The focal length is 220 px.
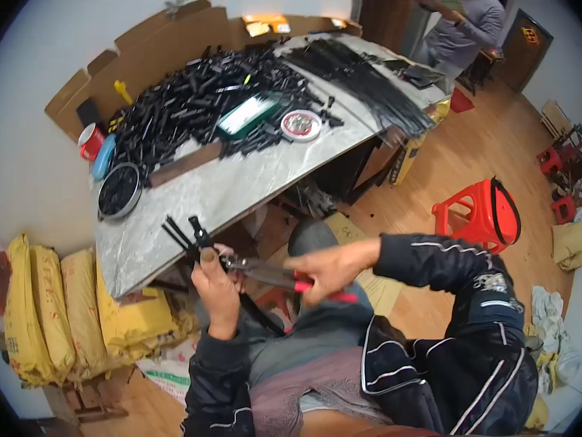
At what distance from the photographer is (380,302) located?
3.529ft

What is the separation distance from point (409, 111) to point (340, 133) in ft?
0.769

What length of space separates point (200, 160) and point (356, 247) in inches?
14.50

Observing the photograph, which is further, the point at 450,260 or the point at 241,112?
the point at 241,112

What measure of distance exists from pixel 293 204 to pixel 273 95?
84.5cm

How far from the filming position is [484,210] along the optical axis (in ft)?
2.593

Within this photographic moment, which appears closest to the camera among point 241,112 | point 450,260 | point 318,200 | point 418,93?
point 450,260

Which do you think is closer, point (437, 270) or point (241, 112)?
point (437, 270)

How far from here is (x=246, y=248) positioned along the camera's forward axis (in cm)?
115.5

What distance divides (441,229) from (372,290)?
1.882 ft

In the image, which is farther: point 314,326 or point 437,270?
point 314,326

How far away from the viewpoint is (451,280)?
0.789 feet

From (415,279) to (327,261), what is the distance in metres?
0.123

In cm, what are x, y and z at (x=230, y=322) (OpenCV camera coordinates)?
(-8.5, 14.6, 28.4)

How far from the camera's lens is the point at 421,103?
1.869 feet

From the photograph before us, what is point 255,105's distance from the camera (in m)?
0.488

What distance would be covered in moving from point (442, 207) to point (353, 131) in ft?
3.615

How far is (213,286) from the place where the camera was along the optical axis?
272 mm

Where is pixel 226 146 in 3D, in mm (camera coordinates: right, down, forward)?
(-141, -156, 457)

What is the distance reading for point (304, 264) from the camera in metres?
0.307

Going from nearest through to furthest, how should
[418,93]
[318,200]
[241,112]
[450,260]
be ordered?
[450,260], [241,112], [418,93], [318,200]

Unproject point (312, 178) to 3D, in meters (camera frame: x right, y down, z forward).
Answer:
(0.118, -0.218, 1.206)

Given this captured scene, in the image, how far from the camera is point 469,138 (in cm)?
169.8
